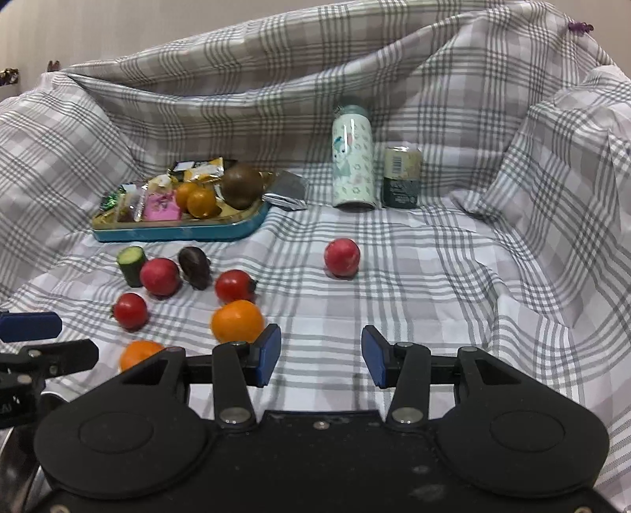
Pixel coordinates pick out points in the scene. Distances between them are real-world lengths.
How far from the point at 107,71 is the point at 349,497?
0.699 metres

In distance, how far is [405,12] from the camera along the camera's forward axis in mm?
327

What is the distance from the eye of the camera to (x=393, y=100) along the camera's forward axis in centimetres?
42.3

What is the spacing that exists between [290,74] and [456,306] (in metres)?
0.437

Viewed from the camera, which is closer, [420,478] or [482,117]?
[420,478]

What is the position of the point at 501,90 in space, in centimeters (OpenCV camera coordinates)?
(26.4, -25.0, 32.5)

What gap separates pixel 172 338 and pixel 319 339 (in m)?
0.125

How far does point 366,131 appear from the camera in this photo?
1.387 feet

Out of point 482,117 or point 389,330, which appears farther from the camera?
point 482,117

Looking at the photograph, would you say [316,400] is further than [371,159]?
No

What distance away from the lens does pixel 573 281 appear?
216 mm

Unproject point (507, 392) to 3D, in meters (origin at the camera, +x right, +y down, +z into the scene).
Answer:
(0.045, 0.033, 0.057)

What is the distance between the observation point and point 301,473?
0.041 meters

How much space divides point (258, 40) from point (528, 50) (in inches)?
17.16

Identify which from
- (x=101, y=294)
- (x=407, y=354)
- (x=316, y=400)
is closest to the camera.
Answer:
(x=407, y=354)

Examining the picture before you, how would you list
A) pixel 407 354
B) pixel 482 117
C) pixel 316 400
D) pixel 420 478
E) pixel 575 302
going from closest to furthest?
pixel 420 478
pixel 407 354
pixel 316 400
pixel 575 302
pixel 482 117

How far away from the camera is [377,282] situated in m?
0.283

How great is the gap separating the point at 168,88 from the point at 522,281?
666 millimetres

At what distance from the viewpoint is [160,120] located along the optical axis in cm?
45.4

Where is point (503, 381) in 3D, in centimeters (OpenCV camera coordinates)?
(5.2, 3.5, 6.8)

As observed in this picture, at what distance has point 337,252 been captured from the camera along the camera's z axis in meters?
0.280

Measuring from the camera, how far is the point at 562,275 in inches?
9.43

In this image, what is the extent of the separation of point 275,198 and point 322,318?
214 mm
